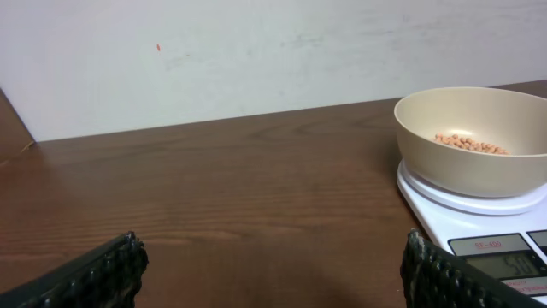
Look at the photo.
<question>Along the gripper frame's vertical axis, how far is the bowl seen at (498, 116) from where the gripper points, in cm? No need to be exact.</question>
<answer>The up/down move of the end effector in its own frame that lines it up with the bowl seen at (498, 116) is 3 centimeters down.</answer>
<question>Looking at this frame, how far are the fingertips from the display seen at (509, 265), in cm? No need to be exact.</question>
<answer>Estimated at 25 centimeters.</answer>
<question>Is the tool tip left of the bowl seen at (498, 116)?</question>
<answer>Yes</answer>
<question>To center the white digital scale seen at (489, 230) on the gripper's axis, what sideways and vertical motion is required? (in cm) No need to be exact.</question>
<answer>It's 20 centimeters to the right and 11 centimeters down.</answer>
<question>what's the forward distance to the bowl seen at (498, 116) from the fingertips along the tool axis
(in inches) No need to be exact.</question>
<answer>10 inches from the fingertips.</answer>
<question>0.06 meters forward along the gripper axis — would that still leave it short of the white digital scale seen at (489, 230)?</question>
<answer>Yes</answer>
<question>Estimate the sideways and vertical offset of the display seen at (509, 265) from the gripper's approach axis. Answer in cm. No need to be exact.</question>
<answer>The alignment correction needed for the display seen at (509, 265) in gripper coordinates is 20 centimeters to the right and 11 centimeters down.</answer>
